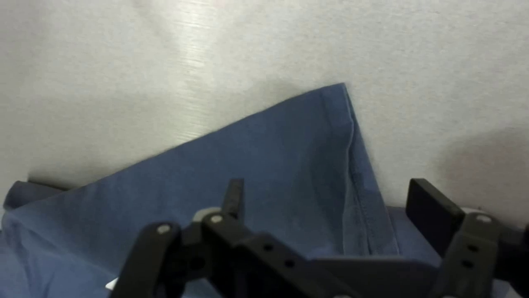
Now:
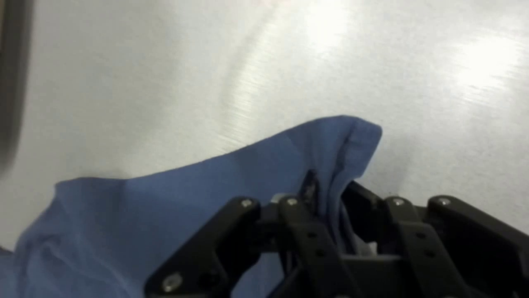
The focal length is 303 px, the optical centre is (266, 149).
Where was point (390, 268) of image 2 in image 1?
on the gripper
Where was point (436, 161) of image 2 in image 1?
[361, 67]
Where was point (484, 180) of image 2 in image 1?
[407, 77]
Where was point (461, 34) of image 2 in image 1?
out of view
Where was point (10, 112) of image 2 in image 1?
out of view
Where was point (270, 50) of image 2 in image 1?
out of view
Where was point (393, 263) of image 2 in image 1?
on the gripper
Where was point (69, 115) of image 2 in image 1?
out of view
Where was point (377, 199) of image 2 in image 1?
on the gripper
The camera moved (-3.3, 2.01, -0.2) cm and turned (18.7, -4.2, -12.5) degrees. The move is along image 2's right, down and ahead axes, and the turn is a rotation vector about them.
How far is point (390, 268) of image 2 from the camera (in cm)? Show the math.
Same point in image 1: it moves with the camera, so can't triangulate
Depth by eye ≈ 8.9 cm
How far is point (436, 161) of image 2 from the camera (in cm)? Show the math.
Same point in image 1: (361, 67)
Lens distortion: small
Without the rotation = (361, 67) rotated by (-18.7, 4.2, 12.5) degrees = (388, 191)
Shift in x = 388 − 436 = -48 px
Pixels from centre = 388 − 266 = 122 px
Depth = (focal length × move right − pixels from centre × move ahead) / shift = (303 × (-3.3) − 122 × (-0.2)) / (-48) = (-999.9 − (-24.4)) / (-48) = -975.5 / (-48) = 20.3 cm
